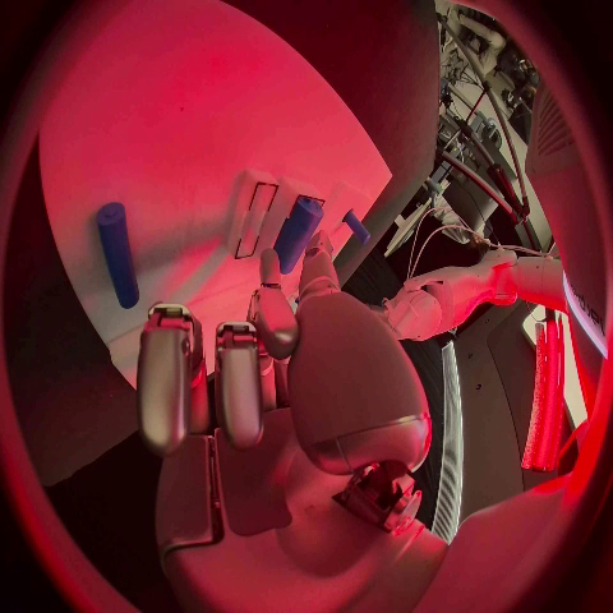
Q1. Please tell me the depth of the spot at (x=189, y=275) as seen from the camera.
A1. 11.9 centimeters

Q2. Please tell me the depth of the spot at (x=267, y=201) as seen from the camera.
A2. 11.0 centimeters

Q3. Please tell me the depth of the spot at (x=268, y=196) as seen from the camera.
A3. 10.7 centimeters

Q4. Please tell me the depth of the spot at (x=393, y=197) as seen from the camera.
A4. 36.2 centimeters

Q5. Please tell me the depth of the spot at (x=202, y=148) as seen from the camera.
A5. 6.5 centimeters

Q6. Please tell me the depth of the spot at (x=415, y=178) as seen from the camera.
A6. 37.3 centimeters

